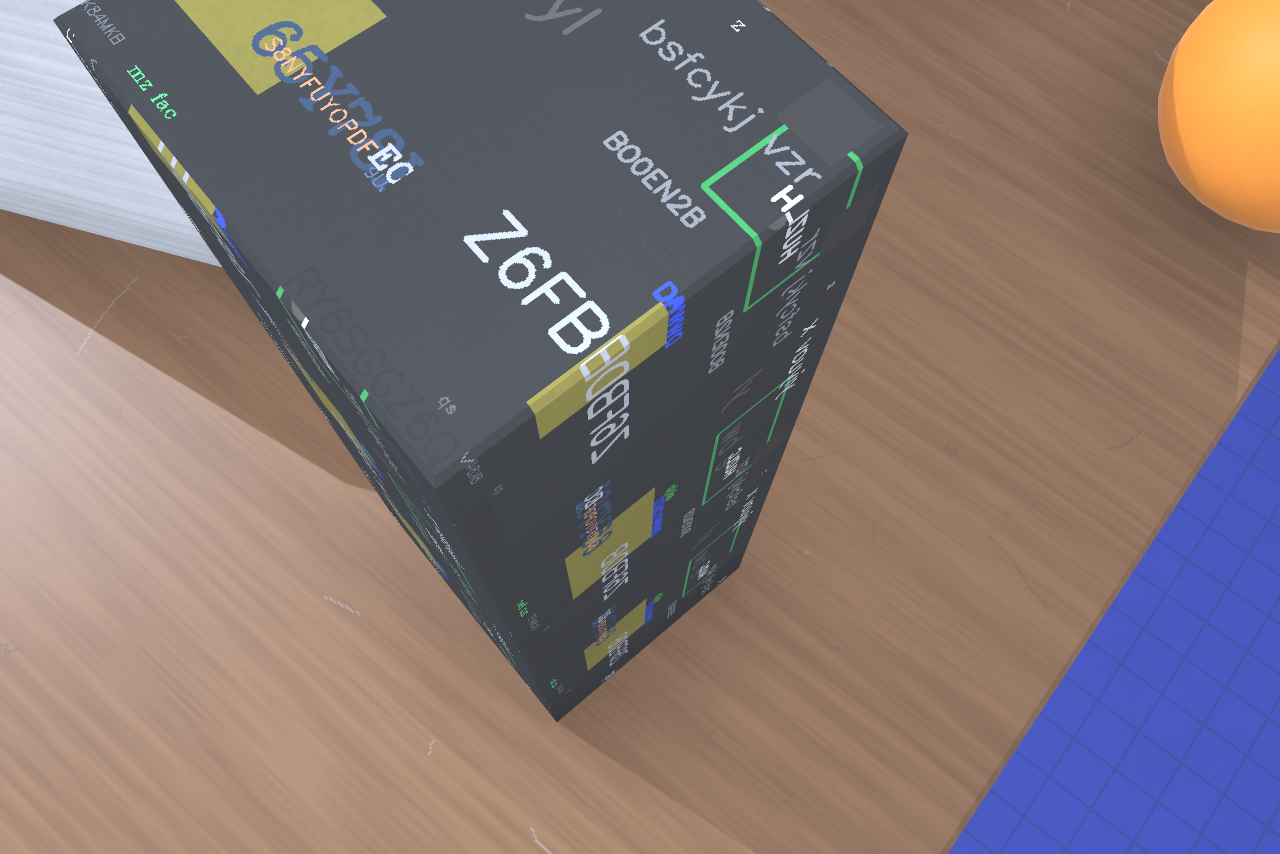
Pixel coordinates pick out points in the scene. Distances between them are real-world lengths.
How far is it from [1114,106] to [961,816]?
23.9cm

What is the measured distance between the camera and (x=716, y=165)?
116mm

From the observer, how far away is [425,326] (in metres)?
0.108

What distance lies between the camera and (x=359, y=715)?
0.283 metres

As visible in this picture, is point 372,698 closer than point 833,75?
No

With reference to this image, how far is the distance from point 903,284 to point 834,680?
0.126 m

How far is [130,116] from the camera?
0.120 m

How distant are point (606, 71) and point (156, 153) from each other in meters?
0.053

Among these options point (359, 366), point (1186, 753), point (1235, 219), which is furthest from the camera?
point (1186, 753)

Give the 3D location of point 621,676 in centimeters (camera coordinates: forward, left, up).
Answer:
(28.7, 0.5, -6.7)

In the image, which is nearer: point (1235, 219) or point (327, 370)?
point (327, 370)

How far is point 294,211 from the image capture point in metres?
0.113

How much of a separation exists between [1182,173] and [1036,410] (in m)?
0.086

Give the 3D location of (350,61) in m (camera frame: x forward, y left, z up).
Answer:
(0.121, 0.033, 0.041)

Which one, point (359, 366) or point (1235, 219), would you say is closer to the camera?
point (359, 366)

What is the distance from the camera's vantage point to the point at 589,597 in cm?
19.0

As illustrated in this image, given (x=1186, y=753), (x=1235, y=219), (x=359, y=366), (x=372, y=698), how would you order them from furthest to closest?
(x=1186, y=753) → (x=1235, y=219) → (x=372, y=698) → (x=359, y=366)

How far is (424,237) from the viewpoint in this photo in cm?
11.2

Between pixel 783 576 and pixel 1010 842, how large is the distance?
0.933 metres

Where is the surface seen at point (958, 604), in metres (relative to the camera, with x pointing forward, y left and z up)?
(0.296, -0.089, -0.049)

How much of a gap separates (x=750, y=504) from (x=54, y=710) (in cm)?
19.5

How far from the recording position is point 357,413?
0.127 m

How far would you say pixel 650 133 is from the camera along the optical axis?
0.117 metres
